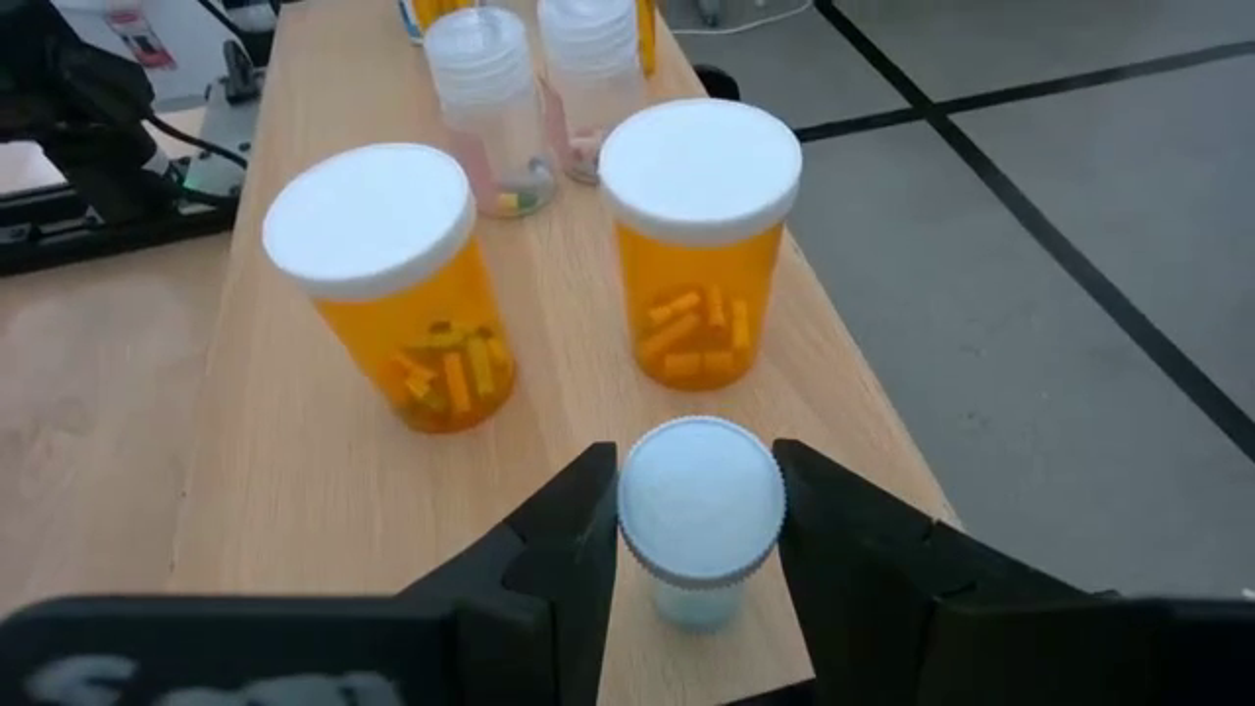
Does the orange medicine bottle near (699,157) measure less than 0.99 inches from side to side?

Nope.

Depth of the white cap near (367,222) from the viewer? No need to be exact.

5 inches.

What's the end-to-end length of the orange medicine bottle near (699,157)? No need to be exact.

3 inches.

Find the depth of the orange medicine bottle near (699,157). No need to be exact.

6 inches.

